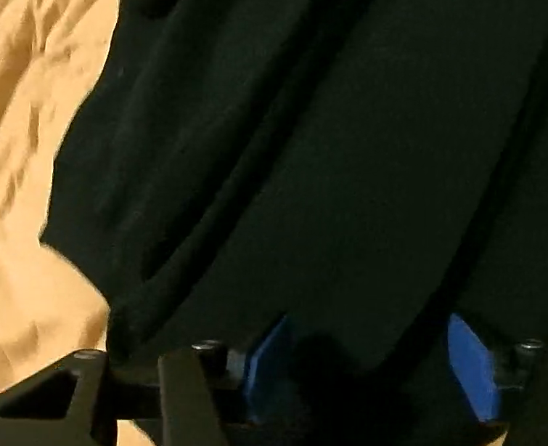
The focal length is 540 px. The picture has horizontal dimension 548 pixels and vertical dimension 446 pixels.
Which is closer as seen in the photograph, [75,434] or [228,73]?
[75,434]

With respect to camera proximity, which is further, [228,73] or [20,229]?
[20,229]

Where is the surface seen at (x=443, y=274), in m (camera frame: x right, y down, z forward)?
(0.047, 0.015, 0.146)

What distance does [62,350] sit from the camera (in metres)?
0.319

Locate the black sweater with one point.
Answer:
(410, 57)

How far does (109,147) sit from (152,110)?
58mm

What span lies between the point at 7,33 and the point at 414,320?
0.763 meters

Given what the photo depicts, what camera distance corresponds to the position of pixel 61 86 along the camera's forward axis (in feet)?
1.875

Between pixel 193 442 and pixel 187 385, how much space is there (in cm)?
1.9

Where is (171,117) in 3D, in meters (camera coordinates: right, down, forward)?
(-0.058, -0.057, 0.296)

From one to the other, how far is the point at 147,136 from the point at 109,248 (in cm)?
6.6

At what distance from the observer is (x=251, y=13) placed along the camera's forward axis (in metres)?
0.284

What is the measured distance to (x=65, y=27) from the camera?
65.1 cm

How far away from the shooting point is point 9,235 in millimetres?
458

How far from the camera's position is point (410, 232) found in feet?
0.521

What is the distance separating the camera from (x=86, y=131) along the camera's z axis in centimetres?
38.5

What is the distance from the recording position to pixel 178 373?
0.096m
